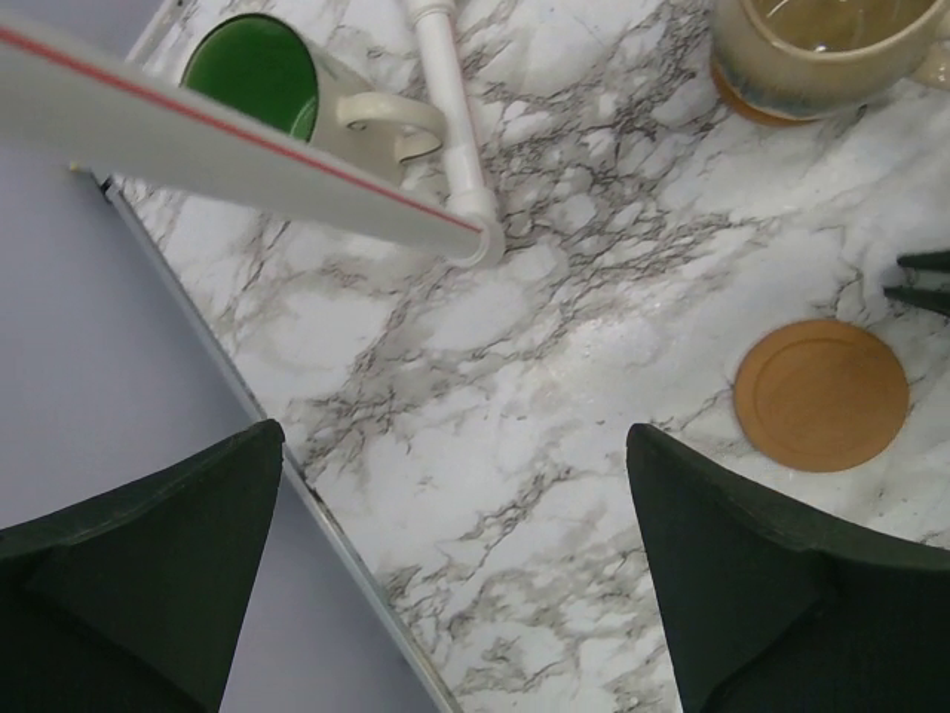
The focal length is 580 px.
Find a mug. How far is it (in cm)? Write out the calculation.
Pixel: (253, 66)
Edges: (202, 39), (438, 148)
Size in the image = sqrt((438 - 202)^2 + (148 - 39)^2) = 260 px
Actual size ≈ 15.0 cm
Depth = focal length * actual size / size in the image = 580 * 15.0 / 260 = 33.5 cm
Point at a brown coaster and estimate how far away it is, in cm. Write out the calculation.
Pixel: (823, 394)
Edges: (803, 322), (839, 469)
Size in the image = sqrt((839 - 803)^2 + (469 - 322)^2) = 151 px
Actual size ≈ 8.9 cm
Depth = focal length * actual size / size in the image = 580 * 8.9 / 151 = 34.2 cm
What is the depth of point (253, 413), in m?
0.507
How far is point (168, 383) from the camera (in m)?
0.479
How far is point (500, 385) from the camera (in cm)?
40.9
